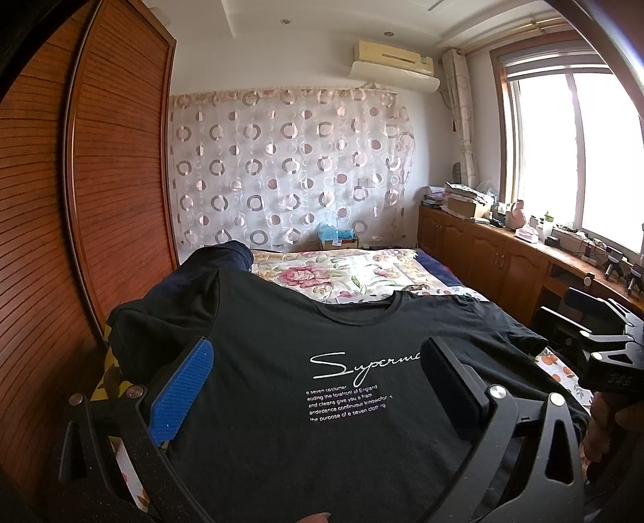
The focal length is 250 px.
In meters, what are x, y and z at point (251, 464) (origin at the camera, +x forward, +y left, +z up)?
(0.174, 0.060, -0.179)

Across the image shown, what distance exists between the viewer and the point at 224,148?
5.669 feet

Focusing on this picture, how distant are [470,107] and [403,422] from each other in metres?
2.407

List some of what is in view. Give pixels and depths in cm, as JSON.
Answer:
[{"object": "bed", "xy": [362, 273], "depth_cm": 124.1}]

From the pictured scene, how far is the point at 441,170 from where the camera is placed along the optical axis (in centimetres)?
204.5

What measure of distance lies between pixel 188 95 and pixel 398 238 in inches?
89.52

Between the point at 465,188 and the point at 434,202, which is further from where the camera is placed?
the point at 434,202

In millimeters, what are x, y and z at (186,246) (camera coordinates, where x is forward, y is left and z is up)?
(1955, 1126, 212)

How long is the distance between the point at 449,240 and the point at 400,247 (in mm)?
514

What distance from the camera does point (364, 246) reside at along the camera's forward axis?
85.33 inches

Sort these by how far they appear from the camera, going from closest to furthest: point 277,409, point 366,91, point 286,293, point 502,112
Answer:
point 277,409 → point 286,293 → point 502,112 → point 366,91

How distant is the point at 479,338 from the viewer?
1.101ft

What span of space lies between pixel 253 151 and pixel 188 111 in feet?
2.310

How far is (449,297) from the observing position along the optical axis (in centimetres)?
47.0

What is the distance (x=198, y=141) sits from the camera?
1.660m

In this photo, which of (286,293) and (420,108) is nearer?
(286,293)

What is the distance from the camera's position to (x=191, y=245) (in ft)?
6.432

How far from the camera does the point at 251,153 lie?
1787 millimetres
